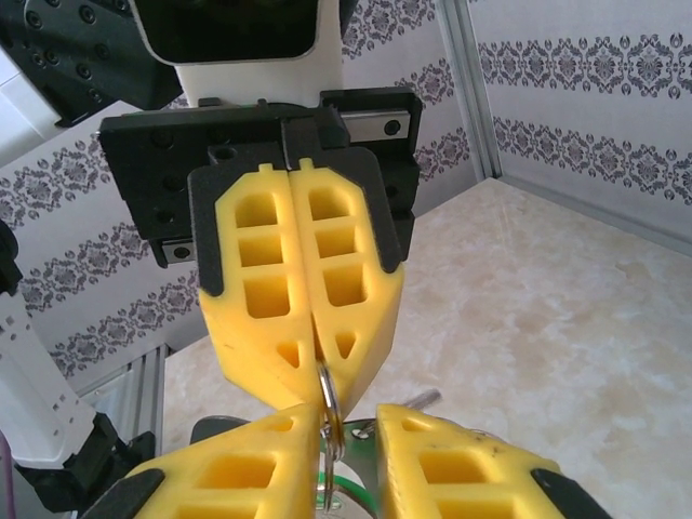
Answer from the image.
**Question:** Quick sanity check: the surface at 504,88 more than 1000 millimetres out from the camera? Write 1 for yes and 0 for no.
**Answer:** 0

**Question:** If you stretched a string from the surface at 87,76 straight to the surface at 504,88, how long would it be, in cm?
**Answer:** ~70.6 centimetres.

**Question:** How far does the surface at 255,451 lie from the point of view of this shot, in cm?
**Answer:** ~7.1 centimetres.

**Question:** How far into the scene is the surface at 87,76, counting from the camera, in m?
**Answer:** ~0.183 metres.

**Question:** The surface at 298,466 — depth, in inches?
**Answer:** ~2.6 inches.

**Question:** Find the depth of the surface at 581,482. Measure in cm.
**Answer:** ~36.3 centimetres.

